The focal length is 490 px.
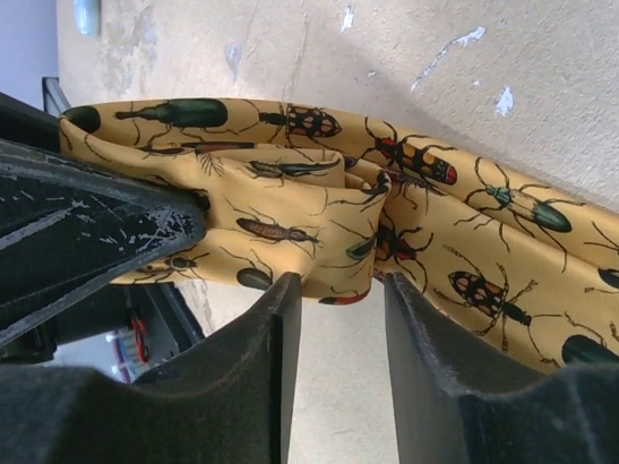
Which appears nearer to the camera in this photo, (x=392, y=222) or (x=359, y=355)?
(x=392, y=222)

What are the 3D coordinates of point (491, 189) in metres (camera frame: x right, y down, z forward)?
(0.049, -0.011, 0.129)

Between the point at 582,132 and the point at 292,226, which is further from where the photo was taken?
the point at 292,226

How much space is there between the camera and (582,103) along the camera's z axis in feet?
0.37

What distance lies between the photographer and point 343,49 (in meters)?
0.18

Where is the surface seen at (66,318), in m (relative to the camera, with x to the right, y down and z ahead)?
(-0.174, 0.062, 0.366)

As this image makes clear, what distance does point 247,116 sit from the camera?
6.17 inches

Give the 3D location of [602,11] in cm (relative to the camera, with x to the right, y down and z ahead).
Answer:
(6.7, -5.0, 10.6)

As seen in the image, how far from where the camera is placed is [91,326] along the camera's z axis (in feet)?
1.25

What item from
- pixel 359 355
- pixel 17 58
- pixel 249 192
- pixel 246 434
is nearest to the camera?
pixel 246 434

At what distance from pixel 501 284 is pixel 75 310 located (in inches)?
12.99

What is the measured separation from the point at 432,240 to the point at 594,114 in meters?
0.05

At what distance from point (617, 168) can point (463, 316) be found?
0.06 meters

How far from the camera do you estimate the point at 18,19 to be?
0.50 metres

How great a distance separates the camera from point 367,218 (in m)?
0.14

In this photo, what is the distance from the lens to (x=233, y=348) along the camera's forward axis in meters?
0.09

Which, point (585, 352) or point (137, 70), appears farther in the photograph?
point (137, 70)

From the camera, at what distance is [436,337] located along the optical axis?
9.1cm

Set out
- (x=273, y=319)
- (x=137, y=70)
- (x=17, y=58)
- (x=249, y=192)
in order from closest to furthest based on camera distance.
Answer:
(x=273, y=319), (x=249, y=192), (x=137, y=70), (x=17, y=58)

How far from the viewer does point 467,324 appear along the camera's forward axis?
134mm

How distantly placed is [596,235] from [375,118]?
0.09 m

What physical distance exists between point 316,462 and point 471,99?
193mm
